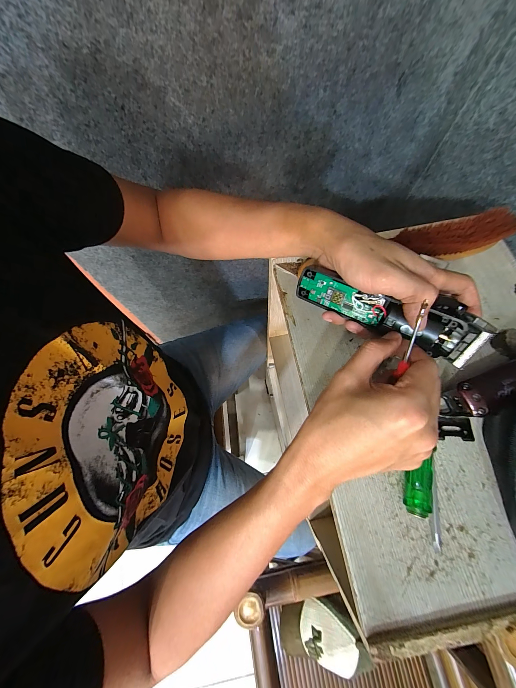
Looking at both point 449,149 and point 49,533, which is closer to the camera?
point 49,533

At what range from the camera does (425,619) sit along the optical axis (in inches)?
7.94

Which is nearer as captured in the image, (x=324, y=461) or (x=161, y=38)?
(x=324, y=461)

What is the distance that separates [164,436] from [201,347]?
27.9cm

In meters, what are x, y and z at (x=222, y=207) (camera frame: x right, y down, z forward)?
(-0.041, -0.158, 0.287)

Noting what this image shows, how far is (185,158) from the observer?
15.92 inches

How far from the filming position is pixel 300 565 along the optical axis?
23.64 inches

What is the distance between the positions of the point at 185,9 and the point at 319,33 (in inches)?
6.23

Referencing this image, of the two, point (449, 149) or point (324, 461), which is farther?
point (449, 149)

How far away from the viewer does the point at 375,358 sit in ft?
0.68

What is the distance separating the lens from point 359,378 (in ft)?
0.66

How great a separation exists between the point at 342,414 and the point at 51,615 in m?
0.26

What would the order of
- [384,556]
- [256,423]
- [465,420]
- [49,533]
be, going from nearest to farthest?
[49,533]
[384,556]
[465,420]
[256,423]

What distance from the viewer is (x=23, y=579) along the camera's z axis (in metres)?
0.17

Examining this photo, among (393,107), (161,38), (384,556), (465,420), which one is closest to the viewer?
(384,556)

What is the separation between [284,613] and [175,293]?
0.88 m

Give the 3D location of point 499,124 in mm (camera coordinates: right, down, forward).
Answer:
(321, -292, 330)

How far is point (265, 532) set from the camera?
21.1 cm

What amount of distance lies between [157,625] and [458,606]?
0.862 feet

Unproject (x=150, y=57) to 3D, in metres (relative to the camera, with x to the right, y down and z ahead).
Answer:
(-0.125, -0.334, 0.290)

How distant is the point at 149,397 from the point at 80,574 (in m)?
0.16

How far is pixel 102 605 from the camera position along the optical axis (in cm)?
24.1

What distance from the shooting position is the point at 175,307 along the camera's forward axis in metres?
0.81
